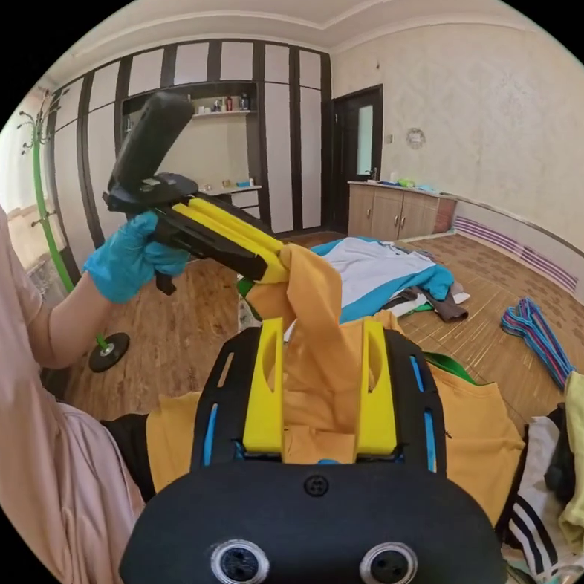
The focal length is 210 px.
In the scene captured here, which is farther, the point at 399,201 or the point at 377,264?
the point at 399,201

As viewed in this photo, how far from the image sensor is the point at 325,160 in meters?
3.12

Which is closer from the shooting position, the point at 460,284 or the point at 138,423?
the point at 138,423

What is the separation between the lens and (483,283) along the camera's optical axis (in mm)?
824

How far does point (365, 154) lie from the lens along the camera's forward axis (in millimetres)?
2637

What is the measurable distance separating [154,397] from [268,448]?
56.44 inches

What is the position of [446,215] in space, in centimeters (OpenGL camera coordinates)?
(151.7, 82.2, -168.6)

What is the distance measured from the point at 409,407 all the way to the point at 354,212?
9.122 feet

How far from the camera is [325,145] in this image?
9.865ft

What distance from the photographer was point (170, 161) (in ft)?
8.23

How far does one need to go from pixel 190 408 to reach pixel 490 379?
2.266ft

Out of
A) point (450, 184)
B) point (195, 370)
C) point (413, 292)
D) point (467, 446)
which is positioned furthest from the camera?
point (450, 184)

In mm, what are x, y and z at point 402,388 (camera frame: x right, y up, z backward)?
(42, -36, -67)

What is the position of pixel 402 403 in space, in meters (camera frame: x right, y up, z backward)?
(0.040, -0.039, -0.062)

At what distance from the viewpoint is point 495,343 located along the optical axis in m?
0.46

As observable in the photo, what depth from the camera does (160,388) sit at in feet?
3.62

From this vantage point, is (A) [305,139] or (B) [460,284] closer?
(B) [460,284]

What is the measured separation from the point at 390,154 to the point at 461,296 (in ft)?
8.21

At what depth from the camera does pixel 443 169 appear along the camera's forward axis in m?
1.71

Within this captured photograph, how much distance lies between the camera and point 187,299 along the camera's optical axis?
1.98 metres

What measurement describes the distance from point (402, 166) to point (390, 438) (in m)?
2.98

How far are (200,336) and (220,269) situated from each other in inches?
48.66

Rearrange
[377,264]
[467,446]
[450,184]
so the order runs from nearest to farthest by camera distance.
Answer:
1. [467,446]
2. [377,264]
3. [450,184]
